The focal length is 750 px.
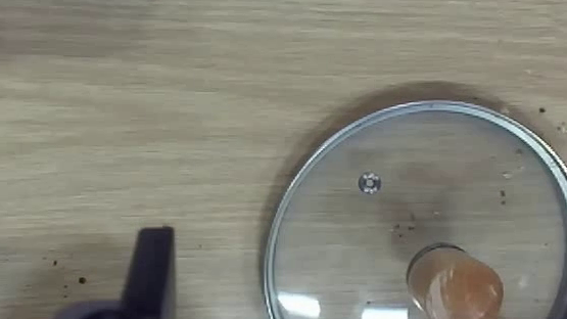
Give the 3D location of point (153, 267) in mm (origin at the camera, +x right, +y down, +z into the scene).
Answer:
(-24, 20, 135)

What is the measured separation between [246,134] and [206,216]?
0.046 metres

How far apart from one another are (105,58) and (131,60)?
0.48 inches

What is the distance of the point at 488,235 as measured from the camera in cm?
39.8

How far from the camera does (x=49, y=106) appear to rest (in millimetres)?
354

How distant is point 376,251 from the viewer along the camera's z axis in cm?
39.0

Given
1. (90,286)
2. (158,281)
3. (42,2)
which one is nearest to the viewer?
(158,281)

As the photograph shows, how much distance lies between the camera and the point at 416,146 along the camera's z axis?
0.383 meters

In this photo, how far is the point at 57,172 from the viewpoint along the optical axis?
1.181ft

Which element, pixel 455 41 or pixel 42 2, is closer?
pixel 42 2

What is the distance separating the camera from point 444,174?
0.388 metres

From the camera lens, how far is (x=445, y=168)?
387 mm

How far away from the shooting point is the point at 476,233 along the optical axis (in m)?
0.397

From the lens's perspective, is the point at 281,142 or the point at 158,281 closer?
the point at 158,281

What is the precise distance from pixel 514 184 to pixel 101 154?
0.211m

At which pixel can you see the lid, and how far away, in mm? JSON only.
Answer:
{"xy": [423, 202], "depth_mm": 389}

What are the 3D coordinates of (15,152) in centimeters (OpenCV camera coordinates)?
(-12.9, -0.3, 35.6)

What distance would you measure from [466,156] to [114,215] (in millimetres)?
180
